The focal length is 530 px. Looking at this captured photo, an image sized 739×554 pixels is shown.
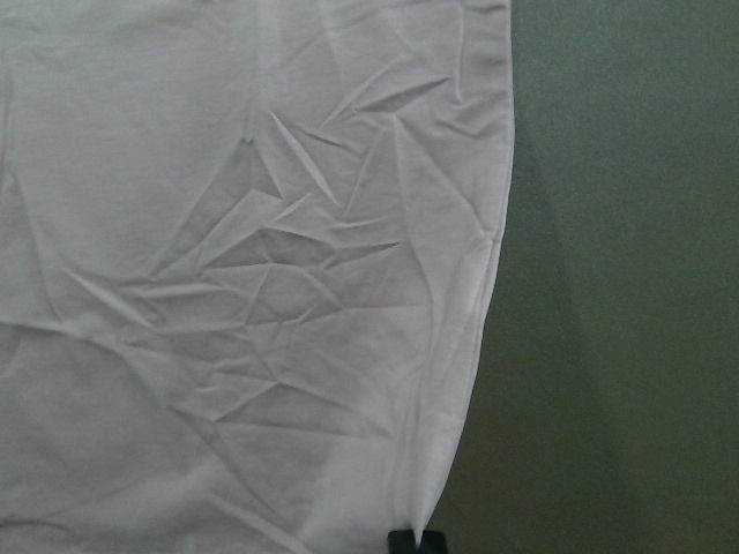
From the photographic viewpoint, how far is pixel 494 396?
0.704ft

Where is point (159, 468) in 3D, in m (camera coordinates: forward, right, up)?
(0.229, -0.091, -0.083)

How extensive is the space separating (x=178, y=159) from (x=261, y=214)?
0.157ft

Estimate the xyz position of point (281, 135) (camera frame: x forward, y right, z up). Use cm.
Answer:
(23.8, -4.0, 6.2)

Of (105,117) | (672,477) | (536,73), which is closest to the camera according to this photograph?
(672,477)

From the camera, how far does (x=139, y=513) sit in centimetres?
22.8

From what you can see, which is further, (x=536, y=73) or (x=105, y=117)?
(x=105, y=117)

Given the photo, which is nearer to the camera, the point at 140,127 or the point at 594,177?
the point at 594,177

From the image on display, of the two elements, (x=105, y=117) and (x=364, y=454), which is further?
(x=105, y=117)

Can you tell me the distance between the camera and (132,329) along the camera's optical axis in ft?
0.78

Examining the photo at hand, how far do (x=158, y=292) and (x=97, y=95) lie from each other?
0.10 meters

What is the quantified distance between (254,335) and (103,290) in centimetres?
7.4

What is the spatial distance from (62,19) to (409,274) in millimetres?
209

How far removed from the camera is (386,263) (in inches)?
8.92

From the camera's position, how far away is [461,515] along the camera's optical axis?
0.692 feet

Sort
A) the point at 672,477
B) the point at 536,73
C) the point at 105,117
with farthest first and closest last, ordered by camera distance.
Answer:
the point at 105,117 > the point at 536,73 > the point at 672,477

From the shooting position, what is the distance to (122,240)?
0.795 ft

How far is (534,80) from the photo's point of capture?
0.23 m

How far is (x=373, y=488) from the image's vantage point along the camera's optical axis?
0.712 ft

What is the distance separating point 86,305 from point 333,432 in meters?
0.12

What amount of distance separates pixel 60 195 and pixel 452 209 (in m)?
0.18

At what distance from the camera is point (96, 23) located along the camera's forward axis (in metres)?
0.25

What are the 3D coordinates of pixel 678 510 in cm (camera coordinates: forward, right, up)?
(20.1, 11.6, -8.9)
